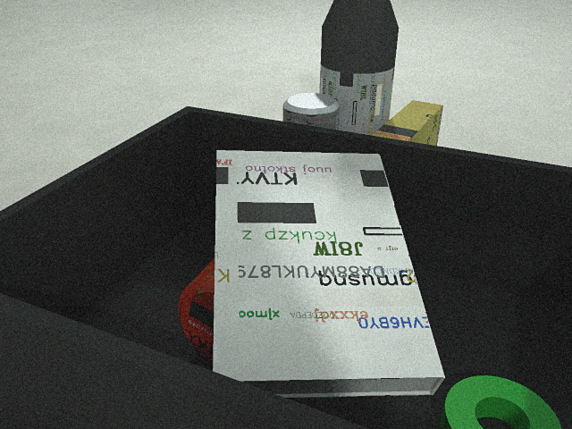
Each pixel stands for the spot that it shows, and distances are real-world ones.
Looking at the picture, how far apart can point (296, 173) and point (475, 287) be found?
0.664 ft

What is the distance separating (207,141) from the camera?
0.53 m

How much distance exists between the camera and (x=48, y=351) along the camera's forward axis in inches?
10.42

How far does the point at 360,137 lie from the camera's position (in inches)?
18.19

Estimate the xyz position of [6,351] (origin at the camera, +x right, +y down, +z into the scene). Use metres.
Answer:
(-0.150, 0.074, 0.284)

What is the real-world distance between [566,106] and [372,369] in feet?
2.52

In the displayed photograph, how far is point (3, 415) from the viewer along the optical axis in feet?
1.07

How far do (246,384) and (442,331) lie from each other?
0.24 m

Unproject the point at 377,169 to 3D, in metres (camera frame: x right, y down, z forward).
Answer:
(0.068, -0.034, 0.399)

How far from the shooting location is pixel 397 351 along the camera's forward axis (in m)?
0.30

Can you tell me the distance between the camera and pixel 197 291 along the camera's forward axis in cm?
35.3

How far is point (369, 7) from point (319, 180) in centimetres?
21.0

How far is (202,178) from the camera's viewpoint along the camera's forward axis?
553 millimetres

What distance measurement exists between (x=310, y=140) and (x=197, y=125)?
0.12 metres

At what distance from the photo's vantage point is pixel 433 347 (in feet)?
0.99

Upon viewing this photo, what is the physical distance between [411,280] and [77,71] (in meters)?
0.95

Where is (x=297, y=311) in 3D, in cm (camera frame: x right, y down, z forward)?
(0.6, 5.6, 30.8)

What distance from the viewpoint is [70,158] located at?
709mm
